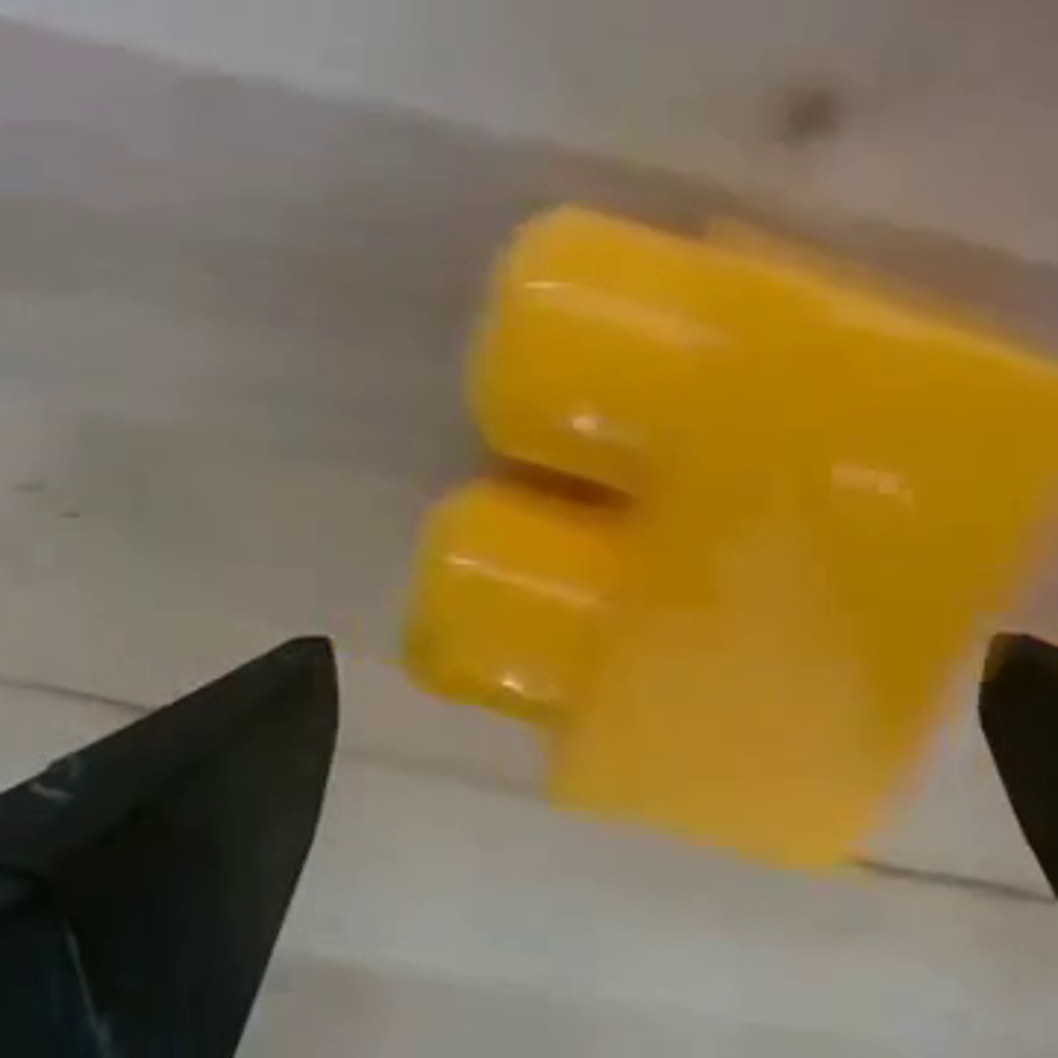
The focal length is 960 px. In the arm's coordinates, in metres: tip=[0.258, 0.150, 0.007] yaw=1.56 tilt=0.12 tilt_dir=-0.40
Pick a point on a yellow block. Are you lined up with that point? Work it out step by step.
Yellow block: at (759, 612)
Spot straight below the gripper: (684, 685)
Gap right in the image ≈ 0.007 m
Gap up in the image ≈ 0.013 m
Image right, in the arm's axes = (cos(yaw), sin(yaw)) = (cos(1.56), sin(1.56)) = (0.011, 1.000)
Image up, in the arm's axes = (-sin(yaw), cos(yaw)) = (-1.000, 0.011)
Move = gap right × image right + gap up × image up = 0.007 × (0.011, 1.000) + 0.013 × (-1.000, 0.011) = (-0.013, 0.007) m
New position = tip + move = (0.258, 0.150) + (-0.013, 0.007) = (0.245, 0.157) m
Distance to move = √((-0.013)² + 0.007²) = 0.015 m
Lined up (within 0.02 m)? 0.015 < 0.02, so yes
